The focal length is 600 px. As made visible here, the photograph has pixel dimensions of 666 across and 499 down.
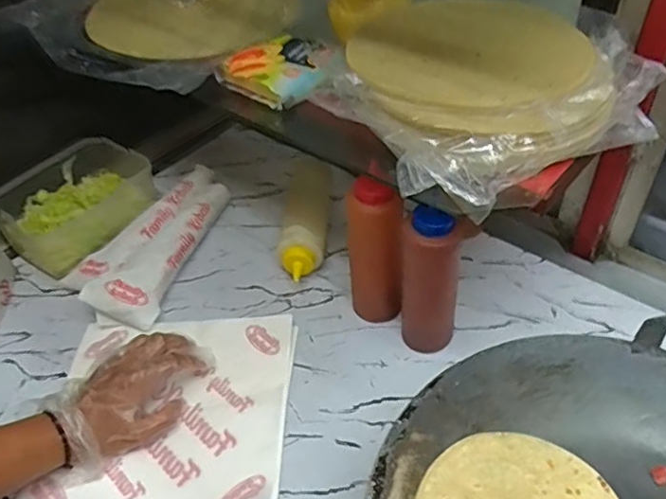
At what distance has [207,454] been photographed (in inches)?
23.40

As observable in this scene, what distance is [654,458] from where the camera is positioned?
43.6cm

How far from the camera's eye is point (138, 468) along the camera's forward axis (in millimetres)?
590

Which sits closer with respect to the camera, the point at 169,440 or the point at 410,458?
the point at 410,458

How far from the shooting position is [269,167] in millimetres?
948

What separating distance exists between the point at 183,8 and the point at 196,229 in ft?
0.904

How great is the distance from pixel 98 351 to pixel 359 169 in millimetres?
376

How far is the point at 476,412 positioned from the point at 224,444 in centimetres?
27.3

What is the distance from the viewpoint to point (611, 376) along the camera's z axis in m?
0.477

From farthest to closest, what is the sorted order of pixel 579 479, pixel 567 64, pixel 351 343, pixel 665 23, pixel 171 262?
pixel 171 262
pixel 351 343
pixel 665 23
pixel 567 64
pixel 579 479

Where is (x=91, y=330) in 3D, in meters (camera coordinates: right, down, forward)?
(-0.289, 0.099, 0.714)

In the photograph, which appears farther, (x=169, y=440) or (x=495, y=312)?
(x=495, y=312)

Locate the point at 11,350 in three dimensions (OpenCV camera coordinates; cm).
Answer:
(-38.1, 12.2, 70.8)

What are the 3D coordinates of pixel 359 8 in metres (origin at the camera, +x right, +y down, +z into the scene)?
(0.028, -0.247, 0.629)

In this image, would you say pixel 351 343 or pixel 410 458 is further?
pixel 351 343

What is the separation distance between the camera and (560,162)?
1.567 ft

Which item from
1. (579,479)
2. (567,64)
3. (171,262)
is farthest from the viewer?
(171,262)

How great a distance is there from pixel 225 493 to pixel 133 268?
313mm

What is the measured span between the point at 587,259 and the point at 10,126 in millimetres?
984

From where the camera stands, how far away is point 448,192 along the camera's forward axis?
1.466 feet

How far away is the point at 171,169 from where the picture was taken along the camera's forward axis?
965 mm

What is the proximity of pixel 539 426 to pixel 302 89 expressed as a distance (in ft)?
1.192

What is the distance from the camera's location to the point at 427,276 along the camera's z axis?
600mm
